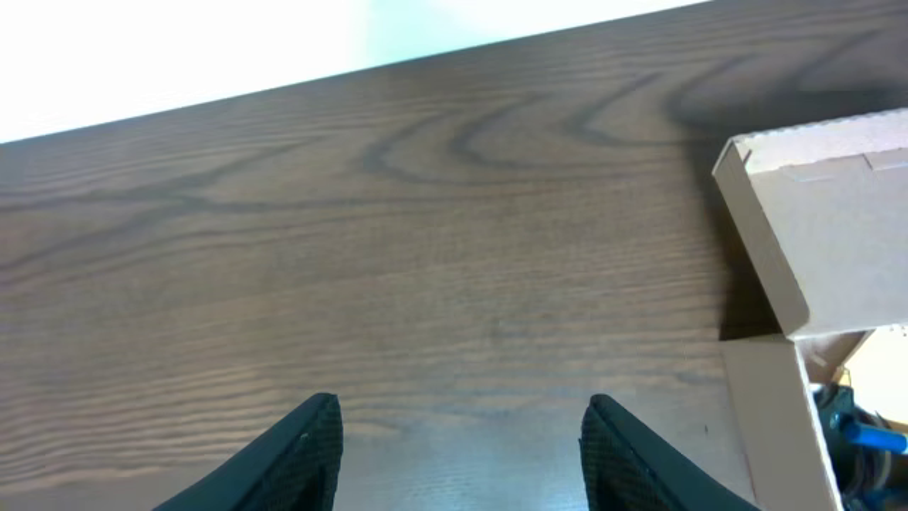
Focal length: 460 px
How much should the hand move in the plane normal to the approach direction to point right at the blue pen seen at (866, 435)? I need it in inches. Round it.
Aligning the claw with the blue pen seen at (866, 435) in the gripper's own frame takes 12in to the right and 8in down.
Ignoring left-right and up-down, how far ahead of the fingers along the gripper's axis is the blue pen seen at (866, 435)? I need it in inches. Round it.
It's 7in.
